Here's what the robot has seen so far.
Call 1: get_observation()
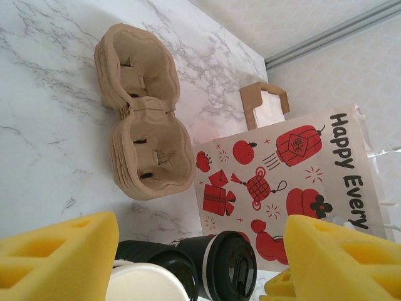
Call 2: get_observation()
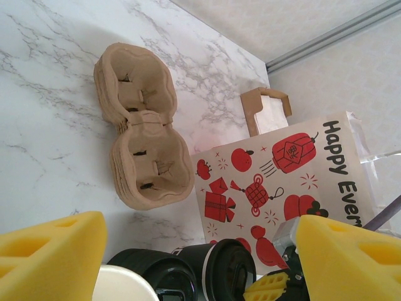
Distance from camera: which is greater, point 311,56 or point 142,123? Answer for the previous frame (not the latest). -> point 311,56
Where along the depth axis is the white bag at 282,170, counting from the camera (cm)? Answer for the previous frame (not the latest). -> 33.8 centimeters
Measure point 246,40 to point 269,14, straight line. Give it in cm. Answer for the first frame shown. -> 10.2 centimeters
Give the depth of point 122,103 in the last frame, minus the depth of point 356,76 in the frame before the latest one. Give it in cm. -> -38.7 centimeters
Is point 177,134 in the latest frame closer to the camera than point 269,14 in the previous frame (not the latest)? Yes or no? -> yes
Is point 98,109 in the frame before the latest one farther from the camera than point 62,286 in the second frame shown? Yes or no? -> yes
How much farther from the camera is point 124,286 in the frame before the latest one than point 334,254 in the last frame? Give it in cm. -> 3.5 centimeters
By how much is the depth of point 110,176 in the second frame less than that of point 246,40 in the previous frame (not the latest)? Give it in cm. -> 40.5 centimeters
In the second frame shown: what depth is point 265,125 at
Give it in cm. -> 66.3 centimeters
